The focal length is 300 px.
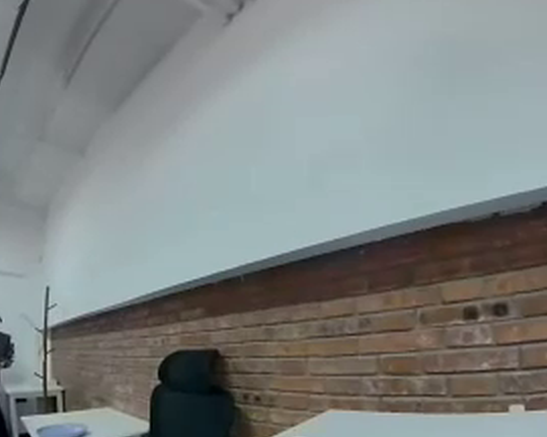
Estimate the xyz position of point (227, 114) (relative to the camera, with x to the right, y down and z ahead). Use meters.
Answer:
(-0.192, -0.443, 1.309)

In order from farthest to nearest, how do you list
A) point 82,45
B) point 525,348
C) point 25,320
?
point 25,320 > point 82,45 > point 525,348

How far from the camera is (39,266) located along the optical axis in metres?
3.735

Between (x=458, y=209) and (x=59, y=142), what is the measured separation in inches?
138.77

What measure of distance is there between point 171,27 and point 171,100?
63.4cm

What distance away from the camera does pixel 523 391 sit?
49.5 centimetres

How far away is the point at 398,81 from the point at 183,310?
1.278 metres

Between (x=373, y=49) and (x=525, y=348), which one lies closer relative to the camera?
(x=525, y=348)

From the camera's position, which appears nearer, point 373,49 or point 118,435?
point 373,49

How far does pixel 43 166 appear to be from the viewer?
10.514 ft

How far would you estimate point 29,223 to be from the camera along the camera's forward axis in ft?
12.517

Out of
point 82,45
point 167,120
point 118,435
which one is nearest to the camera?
point 118,435

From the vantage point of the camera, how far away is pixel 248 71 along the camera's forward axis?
4.289ft

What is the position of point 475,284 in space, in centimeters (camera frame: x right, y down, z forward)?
(49.7, 14.3, 65.2)

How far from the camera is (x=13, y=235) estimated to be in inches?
142.45

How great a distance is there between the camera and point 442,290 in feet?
2.294

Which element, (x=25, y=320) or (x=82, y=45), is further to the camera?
(x=25, y=320)

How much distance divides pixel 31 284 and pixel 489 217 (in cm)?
489.6

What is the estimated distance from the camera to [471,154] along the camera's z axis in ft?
2.069

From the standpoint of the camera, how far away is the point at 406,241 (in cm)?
80.1

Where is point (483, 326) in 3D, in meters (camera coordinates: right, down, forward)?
(0.509, 0.240, 0.608)

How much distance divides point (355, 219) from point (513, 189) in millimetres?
377

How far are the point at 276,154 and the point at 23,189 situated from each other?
13.689 ft
